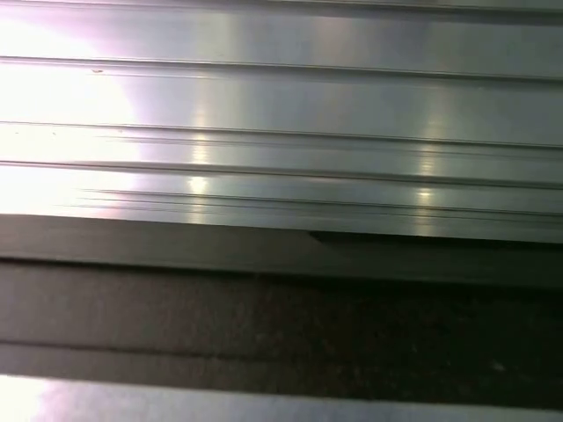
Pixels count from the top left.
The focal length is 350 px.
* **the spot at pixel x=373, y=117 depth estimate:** 212 millimetres
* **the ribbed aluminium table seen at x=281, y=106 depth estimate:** 212 millimetres
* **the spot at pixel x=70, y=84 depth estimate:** 213 millimetres
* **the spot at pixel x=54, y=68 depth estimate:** 211 millimetres
